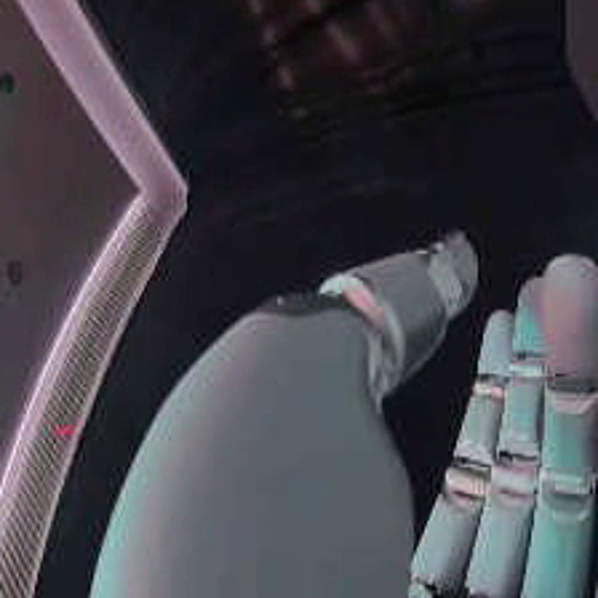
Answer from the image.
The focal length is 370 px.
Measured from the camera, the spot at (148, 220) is 5.7 feet away.
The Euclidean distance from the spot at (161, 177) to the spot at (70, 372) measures 2.8 feet.
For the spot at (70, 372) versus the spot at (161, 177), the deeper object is the spot at (161, 177).
